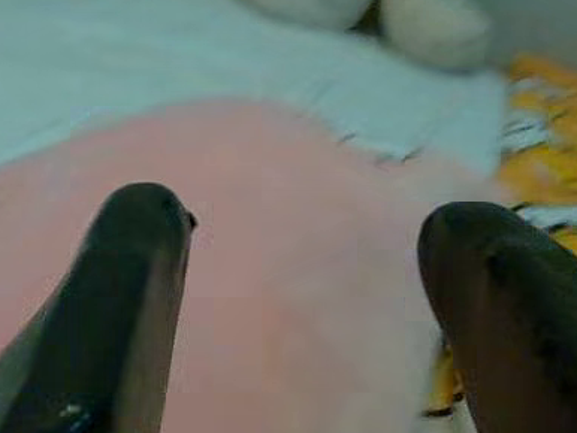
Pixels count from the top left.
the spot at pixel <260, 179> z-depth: 11.1 inches
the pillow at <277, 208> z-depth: 10.8 inches
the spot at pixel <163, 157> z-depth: 10.6 inches
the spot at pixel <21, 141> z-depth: 20.1 inches
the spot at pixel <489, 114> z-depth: 34.8 inches
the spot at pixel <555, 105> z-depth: 38.1 inches
